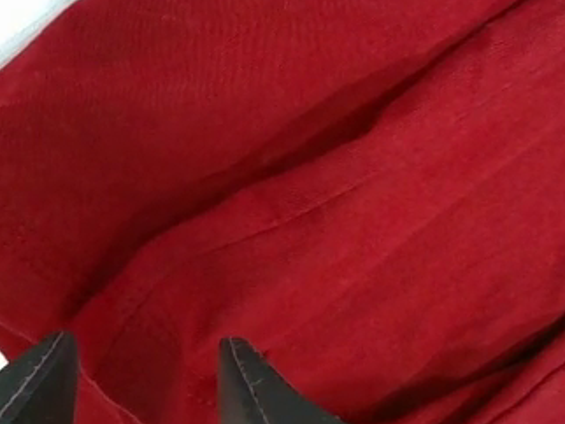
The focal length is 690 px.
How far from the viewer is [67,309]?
0.161 m

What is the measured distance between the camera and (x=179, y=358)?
0.527ft

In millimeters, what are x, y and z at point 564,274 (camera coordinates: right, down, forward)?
(82, 19, 216)

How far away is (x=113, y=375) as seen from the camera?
0.154 meters

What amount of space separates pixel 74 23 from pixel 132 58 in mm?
15

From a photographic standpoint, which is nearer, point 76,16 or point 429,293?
point 76,16

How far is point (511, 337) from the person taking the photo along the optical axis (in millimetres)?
217

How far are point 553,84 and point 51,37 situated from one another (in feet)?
0.382

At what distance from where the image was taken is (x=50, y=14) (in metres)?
0.152

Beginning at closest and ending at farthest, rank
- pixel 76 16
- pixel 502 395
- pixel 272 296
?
pixel 76 16 → pixel 272 296 → pixel 502 395

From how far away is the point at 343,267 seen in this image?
180 mm

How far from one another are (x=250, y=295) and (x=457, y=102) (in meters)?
0.064

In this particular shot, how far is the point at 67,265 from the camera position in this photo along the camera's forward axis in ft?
0.522

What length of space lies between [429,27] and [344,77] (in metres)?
0.021

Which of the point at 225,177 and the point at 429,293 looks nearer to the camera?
the point at 225,177

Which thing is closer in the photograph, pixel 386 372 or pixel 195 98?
pixel 195 98

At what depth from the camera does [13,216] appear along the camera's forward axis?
0.153 metres

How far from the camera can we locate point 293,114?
164 millimetres

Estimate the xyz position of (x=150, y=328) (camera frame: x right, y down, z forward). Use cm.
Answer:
(-3.1, 2.7, 15.7)

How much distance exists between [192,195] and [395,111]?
0.050 meters

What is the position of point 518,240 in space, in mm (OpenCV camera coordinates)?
(66, 9, 208)

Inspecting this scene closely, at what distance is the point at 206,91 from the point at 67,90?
0.031 meters

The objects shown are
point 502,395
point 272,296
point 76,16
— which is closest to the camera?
point 76,16
